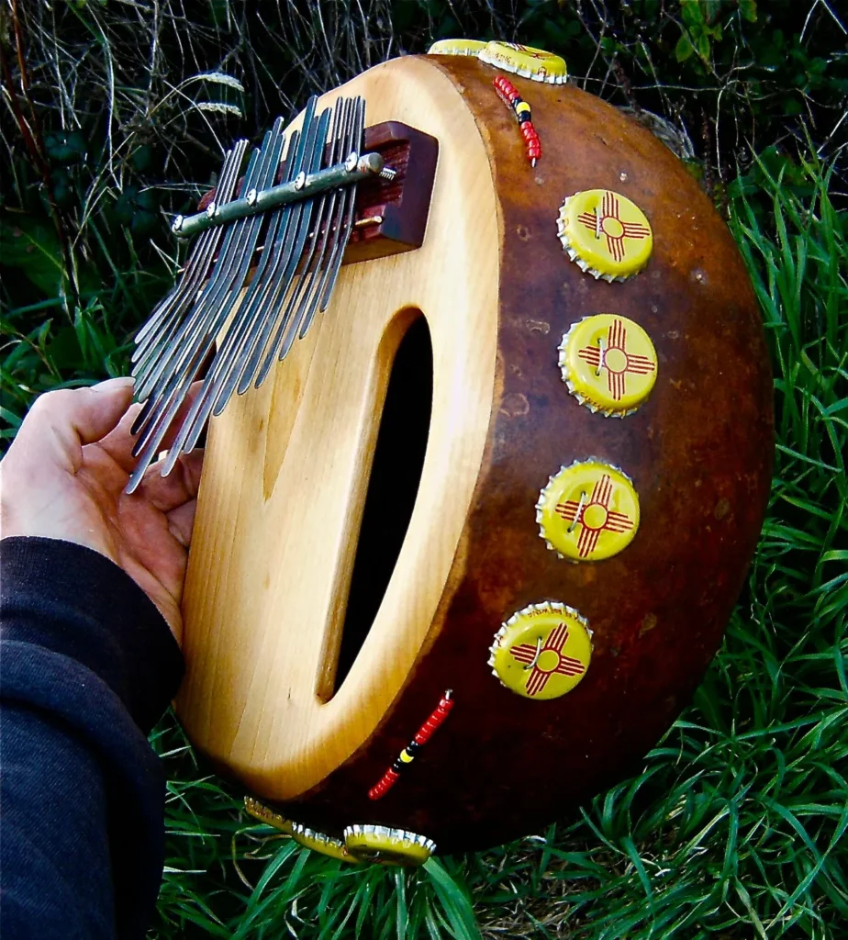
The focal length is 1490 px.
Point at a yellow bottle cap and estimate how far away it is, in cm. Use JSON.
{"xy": [541, 651], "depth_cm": 40.1}
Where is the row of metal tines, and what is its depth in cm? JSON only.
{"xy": [228, 295], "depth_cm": 47.3}
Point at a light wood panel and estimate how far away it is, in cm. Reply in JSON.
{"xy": [324, 481], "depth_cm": 45.2}
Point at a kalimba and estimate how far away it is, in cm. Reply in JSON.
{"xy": [452, 453], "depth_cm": 39.9}
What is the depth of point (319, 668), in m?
0.437
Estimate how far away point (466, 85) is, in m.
0.435
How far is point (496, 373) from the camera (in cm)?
39.7
